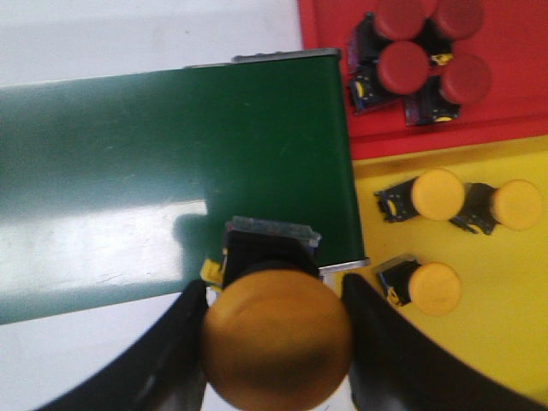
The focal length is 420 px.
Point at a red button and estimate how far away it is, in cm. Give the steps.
Pixel: (402, 68)
Opposite edges: (402, 41), (402, 94)
Size in the image = 94 − 41 = 53 px
Real size ≈ 3.7 cm
Distance from the camera = focal length × real size / size in the image = 420 × 3.7 / 53 = 29.3 cm
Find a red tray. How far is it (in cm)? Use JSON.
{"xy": [510, 42], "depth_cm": 39.9}
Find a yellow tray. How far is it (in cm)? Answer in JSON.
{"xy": [495, 330], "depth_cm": 37.6}
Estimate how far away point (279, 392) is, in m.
0.090
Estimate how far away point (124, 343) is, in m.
0.334
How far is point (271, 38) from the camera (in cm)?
36.9
